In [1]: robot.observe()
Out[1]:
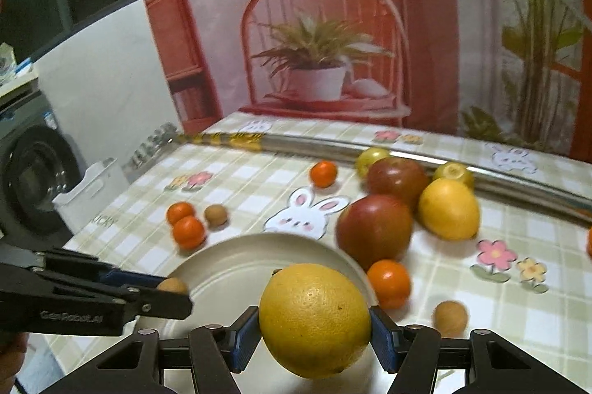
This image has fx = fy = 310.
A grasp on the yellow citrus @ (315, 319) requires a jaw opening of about 5 centimetres.
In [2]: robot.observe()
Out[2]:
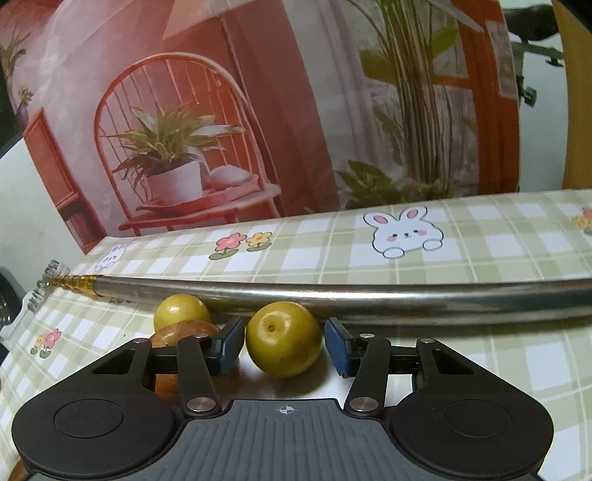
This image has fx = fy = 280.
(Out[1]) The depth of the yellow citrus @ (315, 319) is 12 centimetres.
